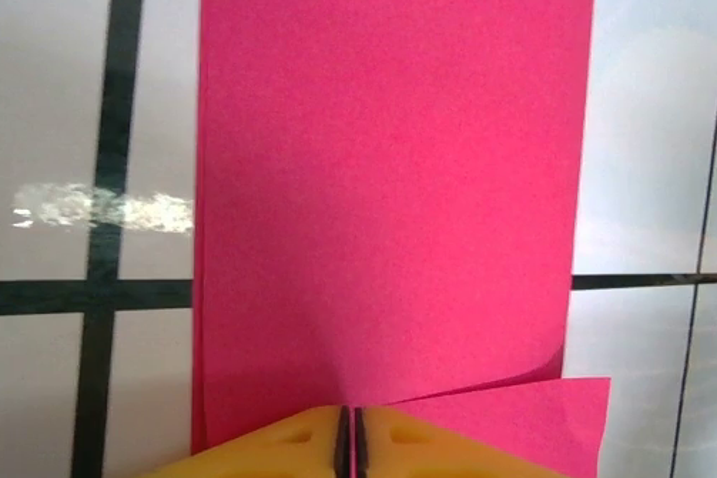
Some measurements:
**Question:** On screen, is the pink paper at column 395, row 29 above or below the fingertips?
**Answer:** above

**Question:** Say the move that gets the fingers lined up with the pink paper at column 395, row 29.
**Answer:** right by 7 millimeters, up by 60 millimeters

